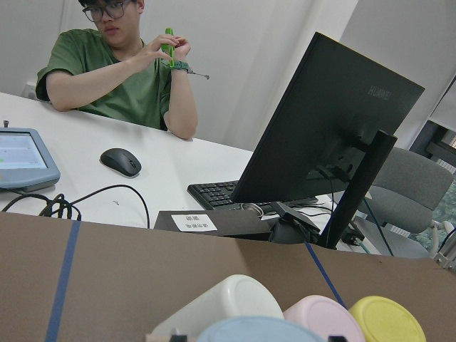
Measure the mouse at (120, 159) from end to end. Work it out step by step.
Real size ≈ 10.2 cm
Edge pixels: (103, 151), (140, 169)
Apparent size = sqrt((140 - 103)^2 + (169 - 151)^2) = 41 px
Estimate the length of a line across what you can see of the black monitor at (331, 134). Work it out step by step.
Real size ≈ 31.0 cm
Edge pixels: (297, 199), (370, 60)
Apparent size = sqrt((370 - 297)^2 + (199 - 60)^2) = 157 px
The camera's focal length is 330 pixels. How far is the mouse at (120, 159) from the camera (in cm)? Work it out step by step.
Depth = focal length * real size / apparent size = 330 * 10.2 / 41 = 82.1 cm
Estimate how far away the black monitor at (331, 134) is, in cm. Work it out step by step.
Depth = focal length * real size / apparent size = 330 * 31.0 / 157 = 65.2 cm
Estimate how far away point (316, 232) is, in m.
0.83
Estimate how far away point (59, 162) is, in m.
0.76
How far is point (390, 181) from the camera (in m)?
1.92
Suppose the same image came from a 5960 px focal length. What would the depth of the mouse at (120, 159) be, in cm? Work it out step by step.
Depth = focal length * real size / apparent size = 5960 * 10.2 / 41 = 1482.7 cm
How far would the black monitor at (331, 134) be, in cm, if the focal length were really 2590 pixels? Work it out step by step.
Depth = focal length * real size / apparent size = 2590 * 31.0 / 157 = 511.4 cm
